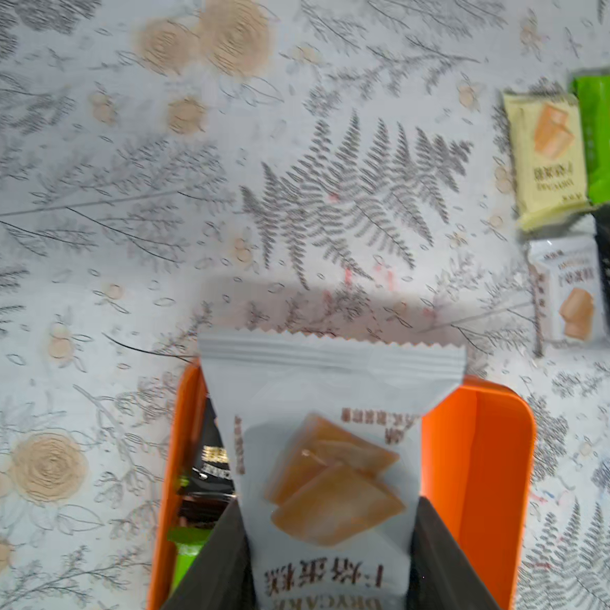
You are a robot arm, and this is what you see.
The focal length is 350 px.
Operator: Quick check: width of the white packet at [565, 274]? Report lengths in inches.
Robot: I'd say 2 inches.
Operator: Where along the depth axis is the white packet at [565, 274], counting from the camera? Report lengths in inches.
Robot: About 9 inches from the camera.
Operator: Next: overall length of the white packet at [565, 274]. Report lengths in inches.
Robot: My estimate is 3 inches.
